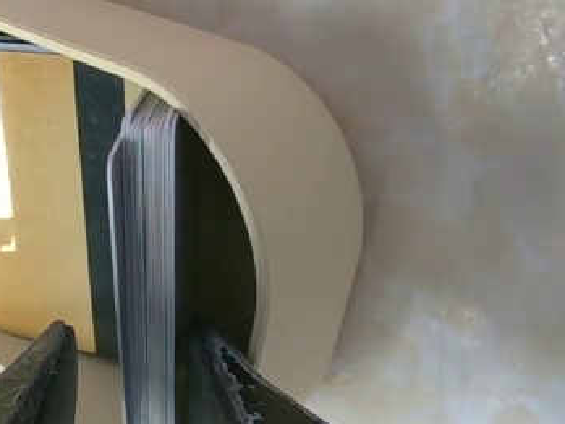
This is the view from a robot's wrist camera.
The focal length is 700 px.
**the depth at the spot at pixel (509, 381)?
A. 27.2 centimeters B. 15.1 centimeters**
B. 15.1 centimeters

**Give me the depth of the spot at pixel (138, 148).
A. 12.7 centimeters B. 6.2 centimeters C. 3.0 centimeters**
A. 12.7 centimeters

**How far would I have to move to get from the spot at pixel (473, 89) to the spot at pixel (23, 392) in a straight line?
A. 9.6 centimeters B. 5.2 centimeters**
A. 9.6 centimeters

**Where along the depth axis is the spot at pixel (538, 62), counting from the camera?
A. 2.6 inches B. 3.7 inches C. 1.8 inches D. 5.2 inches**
D. 5.2 inches

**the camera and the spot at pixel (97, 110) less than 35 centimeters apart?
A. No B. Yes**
B. Yes

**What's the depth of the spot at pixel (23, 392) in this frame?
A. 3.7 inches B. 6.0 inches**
A. 3.7 inches

